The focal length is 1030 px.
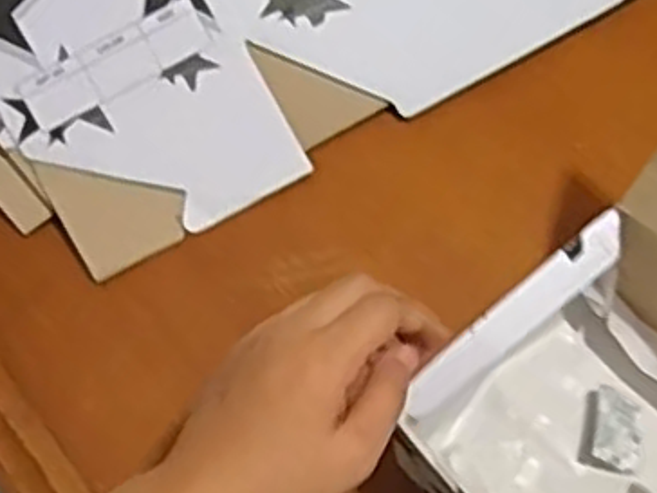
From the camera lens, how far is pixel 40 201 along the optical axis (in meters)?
0.601

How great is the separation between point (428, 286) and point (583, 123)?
13.3 cm

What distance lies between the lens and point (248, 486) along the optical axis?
373 mm

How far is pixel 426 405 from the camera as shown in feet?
1.533

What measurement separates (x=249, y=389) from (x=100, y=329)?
0.739 ft

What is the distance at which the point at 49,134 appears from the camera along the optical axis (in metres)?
0.592

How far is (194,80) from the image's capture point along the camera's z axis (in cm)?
59.5

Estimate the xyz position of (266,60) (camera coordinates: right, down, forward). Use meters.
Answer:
(-0.036, -0.108, 0.598)

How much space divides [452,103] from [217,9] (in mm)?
148

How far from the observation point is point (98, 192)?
23.41 inches

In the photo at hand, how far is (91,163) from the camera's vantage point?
1.953ft

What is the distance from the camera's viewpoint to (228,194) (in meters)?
0.600

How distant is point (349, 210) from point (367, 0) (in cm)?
12.4

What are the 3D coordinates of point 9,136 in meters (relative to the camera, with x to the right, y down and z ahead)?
(-0.181, -0.063, 0.595)

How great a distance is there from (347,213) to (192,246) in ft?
0.301

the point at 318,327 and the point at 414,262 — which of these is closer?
the point at 318,327

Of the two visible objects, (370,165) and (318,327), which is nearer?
(318,327)

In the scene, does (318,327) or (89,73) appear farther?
(89,73)

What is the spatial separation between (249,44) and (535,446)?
10.87 inches

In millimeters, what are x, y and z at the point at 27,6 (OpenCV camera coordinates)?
(-169, -135, 585)

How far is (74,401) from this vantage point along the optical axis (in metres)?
0.579
